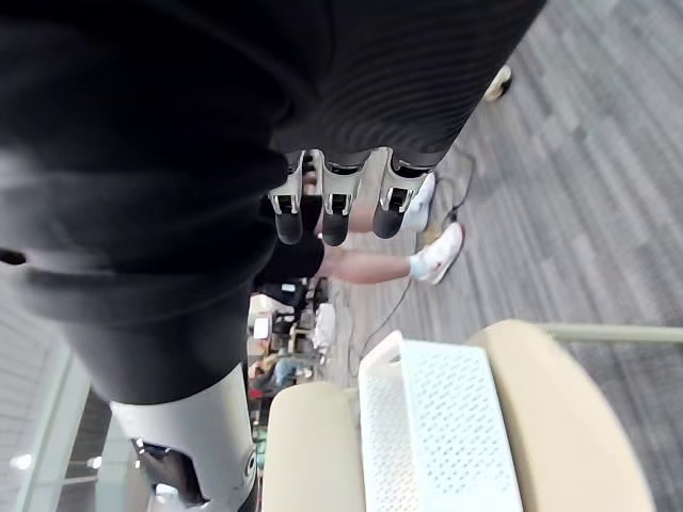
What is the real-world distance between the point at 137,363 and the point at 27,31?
53 mm

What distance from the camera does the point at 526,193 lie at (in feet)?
3.244

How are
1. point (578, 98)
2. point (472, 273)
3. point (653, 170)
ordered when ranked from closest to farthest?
point (653, 170)
point (578, 98)
point (472, 273)

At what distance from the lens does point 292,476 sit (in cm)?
62.6

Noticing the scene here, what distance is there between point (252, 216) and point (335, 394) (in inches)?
26.83

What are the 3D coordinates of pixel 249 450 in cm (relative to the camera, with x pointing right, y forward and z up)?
(-2.4, 9.2, -5.2)

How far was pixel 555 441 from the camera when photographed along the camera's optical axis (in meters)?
0.351

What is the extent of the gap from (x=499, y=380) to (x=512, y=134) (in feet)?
3.044

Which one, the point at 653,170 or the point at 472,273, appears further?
the point at 472,273

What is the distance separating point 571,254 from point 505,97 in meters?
0.619

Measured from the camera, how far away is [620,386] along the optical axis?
68.2 cm

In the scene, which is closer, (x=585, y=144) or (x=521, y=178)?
(x=585, y=144)

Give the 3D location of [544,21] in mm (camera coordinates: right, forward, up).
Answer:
(616, 924, 718)

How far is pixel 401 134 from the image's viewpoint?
80mm

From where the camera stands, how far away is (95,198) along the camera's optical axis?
0.045 metres

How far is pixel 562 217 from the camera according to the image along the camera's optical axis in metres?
0.848

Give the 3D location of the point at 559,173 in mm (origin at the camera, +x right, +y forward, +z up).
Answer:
(607, 860, 255)

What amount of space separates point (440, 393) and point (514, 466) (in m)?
0.130

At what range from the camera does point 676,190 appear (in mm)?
592

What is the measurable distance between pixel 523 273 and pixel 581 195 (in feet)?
0.917

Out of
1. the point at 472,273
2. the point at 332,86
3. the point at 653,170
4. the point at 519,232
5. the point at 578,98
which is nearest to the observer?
the point at 332,86

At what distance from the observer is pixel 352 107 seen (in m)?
0.067

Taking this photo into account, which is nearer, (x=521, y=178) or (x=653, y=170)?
(x=653, y=170)
